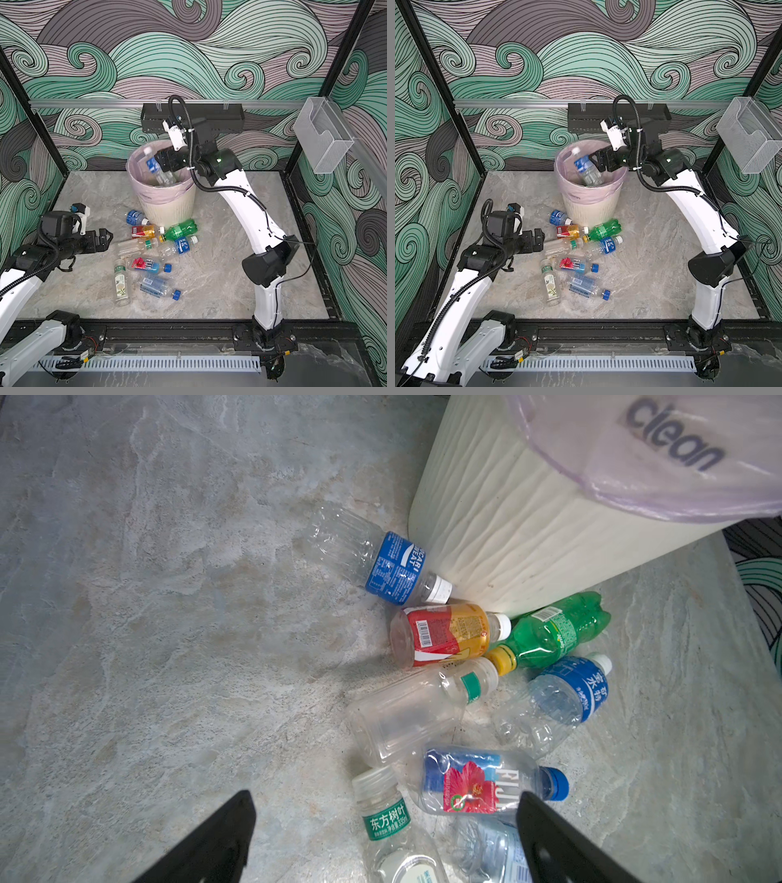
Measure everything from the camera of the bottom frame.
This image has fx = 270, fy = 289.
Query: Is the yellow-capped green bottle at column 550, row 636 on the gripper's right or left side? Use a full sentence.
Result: Aligning the TCP with the yellow-capped green bottle at column 550, row 636 requires a shift to the right.
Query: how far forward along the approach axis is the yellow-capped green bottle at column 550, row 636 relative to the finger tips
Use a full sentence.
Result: The forward distance from the fingertips along the tool axis to the yellow-capped green bottle at column 550, row 636 is 21.6 centimetres.
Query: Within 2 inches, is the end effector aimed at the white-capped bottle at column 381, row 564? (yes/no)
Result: yes
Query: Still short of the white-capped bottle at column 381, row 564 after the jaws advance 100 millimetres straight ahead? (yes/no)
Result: yes
